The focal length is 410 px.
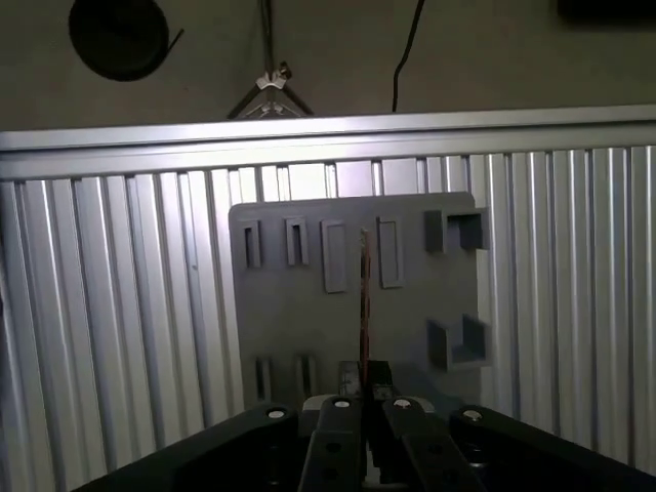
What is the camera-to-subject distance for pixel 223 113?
108.3 cm

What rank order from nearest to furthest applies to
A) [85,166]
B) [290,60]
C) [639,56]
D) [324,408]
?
1. [324,408]
2. [85,166]
3. [290,60]
4. [639,56]

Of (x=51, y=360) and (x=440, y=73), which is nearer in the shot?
(x=51, y=360)

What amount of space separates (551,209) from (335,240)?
0.666 ft

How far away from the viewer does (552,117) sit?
357 mm

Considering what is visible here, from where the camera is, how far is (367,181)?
1.111 feet

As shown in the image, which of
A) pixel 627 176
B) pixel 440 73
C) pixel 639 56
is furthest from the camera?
pixel 639 56

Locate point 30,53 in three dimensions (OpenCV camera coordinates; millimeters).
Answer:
(-767, -505, 1030)

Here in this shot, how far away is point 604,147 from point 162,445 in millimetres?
467

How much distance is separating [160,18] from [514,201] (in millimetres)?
1056

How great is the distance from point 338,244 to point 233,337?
4.55 inches

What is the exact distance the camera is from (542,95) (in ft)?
4.050

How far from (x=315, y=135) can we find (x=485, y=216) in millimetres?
149

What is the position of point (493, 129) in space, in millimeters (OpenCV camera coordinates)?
(144, -106, 352)

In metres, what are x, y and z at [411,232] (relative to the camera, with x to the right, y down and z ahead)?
(0.069, -0.015, 0.339)

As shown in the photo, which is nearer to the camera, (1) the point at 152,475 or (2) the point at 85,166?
(1) the point at 152,475

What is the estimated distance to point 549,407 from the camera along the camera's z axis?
0.377m

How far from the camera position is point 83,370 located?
0.319 meters

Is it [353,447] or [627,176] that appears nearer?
[353,447]

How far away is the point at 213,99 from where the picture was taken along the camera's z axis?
3.533 feet

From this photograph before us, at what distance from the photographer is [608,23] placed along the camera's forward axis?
125.1 centimetres

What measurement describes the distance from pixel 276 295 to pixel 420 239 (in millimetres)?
129

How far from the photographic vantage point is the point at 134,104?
1058 mm
